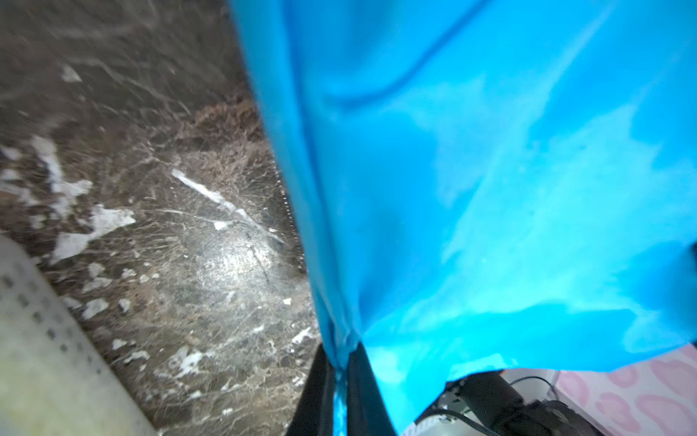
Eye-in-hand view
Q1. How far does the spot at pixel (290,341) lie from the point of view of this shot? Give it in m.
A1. Roughly 0.222 metres from the viewpoint.

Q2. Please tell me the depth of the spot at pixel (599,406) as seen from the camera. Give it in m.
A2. About 0.485 metres from the camera.

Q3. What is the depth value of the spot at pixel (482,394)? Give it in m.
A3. It's 0.339 metres away.

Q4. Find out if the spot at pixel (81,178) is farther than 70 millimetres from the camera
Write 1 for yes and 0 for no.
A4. 1

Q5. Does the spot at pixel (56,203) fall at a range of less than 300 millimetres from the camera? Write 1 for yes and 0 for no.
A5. 1

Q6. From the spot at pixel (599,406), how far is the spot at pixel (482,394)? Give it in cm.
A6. 37.0 centimetres

